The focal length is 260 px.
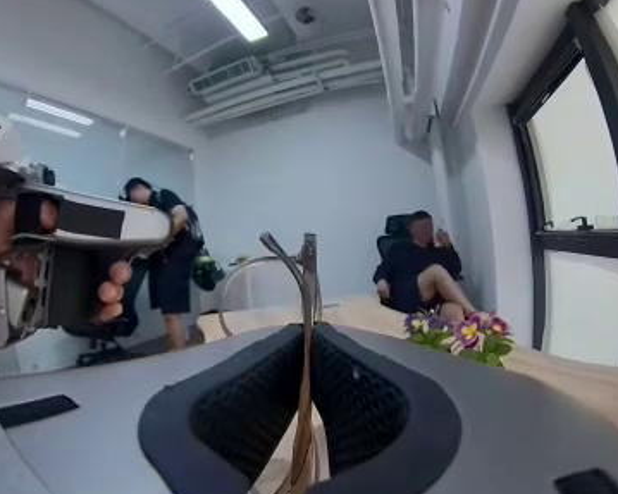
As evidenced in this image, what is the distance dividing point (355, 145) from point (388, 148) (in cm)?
37.8

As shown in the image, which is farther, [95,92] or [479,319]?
[95,92]

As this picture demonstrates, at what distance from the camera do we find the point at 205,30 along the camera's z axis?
83.73 inches

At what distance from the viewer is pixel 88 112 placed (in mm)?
1898

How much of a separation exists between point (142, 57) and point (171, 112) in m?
0.81

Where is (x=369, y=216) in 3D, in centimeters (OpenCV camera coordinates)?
(66.0, -32.8, 278.7)

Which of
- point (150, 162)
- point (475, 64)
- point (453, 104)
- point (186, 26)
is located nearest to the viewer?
point (475, 64)

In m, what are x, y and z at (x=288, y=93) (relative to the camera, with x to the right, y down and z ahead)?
(-0.239, -1.770, 2.665)

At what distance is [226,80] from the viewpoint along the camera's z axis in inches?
98.76

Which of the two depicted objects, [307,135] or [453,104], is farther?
[307,135]

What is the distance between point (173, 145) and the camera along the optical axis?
9.900 ft

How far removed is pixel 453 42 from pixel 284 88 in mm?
2024

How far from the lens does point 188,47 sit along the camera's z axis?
7.707 ft

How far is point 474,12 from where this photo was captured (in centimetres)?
80.1

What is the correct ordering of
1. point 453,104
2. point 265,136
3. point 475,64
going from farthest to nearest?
point 265,136 > point 453,104 > point 475,64

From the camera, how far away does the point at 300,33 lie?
87.55 inches

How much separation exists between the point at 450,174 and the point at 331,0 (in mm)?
2077

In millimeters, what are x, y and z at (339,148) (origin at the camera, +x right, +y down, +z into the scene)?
(369, -1132, 2853)

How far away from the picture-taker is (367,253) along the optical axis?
281.8cm

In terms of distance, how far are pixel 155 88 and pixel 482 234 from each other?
3847 millimetres

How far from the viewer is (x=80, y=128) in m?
1.88

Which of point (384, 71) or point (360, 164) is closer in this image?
point (384, 71)

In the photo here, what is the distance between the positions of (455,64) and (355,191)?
170.2cm
